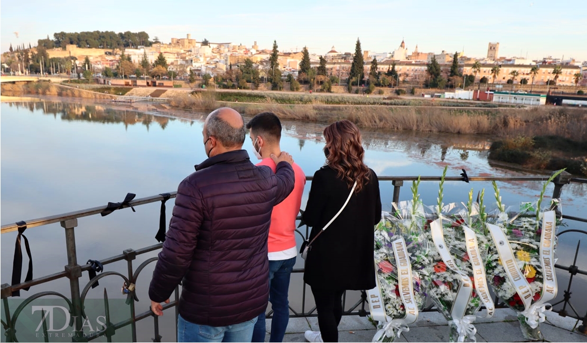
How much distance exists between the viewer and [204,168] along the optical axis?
144cm

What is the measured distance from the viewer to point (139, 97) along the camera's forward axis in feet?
171

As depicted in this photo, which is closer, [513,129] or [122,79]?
[513,129]

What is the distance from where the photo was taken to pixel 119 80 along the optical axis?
69500 millimetres

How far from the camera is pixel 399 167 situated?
57.1 ft

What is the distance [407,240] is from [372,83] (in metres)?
55.8

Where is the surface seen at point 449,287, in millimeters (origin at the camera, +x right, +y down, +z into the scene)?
(923, 683, 2348)

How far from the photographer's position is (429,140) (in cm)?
2266

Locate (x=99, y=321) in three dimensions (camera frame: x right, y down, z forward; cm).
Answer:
(-102, 79, 210)

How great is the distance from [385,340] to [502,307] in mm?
1201

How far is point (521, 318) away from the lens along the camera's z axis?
2.53 m

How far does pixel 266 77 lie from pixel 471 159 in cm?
4259

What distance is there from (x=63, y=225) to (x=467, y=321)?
219cm

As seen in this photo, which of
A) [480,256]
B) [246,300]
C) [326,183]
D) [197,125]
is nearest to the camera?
[246,300]

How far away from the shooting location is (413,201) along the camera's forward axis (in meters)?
2.43

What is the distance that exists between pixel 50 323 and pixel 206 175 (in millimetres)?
1490

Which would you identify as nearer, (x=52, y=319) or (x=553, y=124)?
(x=52, y=319)

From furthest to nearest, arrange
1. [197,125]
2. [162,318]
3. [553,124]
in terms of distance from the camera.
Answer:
1. [197,125]
2. [553,124]
3. [162,318]

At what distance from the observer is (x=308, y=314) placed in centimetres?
275

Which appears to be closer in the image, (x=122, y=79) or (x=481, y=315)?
(x=481, y=315)

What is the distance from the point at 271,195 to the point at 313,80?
56.1 m

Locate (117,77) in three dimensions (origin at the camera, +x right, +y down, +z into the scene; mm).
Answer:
(-34030, -18136, 76688)

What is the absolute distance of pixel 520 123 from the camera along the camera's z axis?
24.0 m
